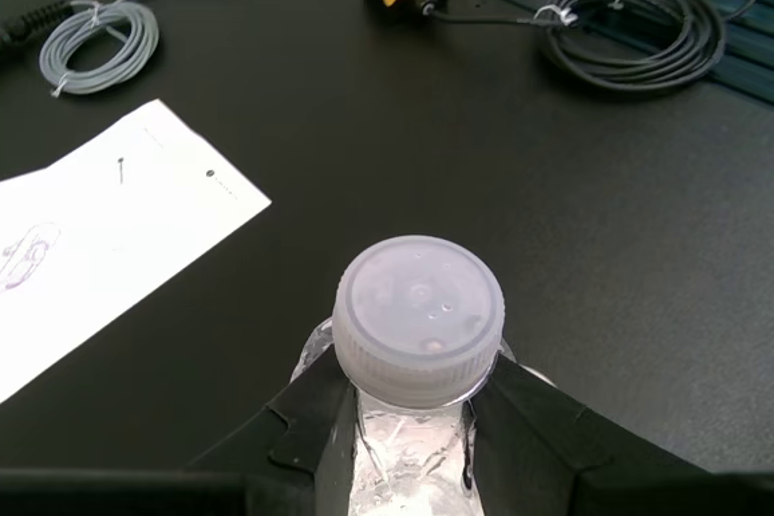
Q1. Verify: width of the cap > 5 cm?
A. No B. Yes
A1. A. No

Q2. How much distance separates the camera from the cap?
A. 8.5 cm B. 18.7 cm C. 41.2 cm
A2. A. 8.5 cm

